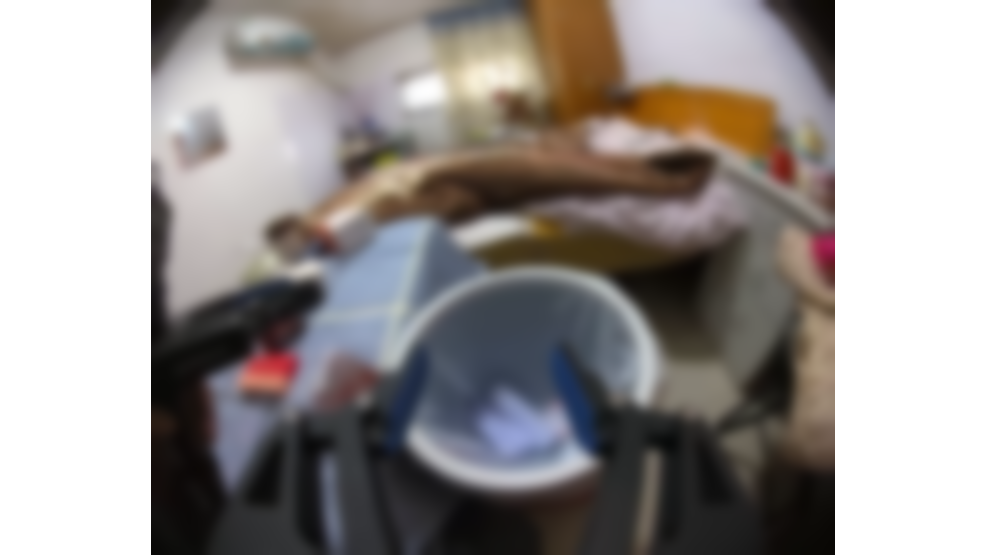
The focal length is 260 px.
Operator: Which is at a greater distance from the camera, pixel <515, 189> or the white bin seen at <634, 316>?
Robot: pixel <515, 189>
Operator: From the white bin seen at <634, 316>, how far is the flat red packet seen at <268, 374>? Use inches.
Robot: 16.5
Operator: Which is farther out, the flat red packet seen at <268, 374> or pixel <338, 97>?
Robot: pixel <338, 97>
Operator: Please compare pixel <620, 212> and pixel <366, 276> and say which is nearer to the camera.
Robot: pixel <366, 276>
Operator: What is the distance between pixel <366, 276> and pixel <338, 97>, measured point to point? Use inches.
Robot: 115.2
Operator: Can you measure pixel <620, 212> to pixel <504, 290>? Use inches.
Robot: 17.4
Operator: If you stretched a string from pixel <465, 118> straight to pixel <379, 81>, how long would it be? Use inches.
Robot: 42.7
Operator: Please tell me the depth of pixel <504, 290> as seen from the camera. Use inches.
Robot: 12.4
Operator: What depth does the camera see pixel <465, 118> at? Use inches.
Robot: 89.6
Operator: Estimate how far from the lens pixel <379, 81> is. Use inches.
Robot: 79.0
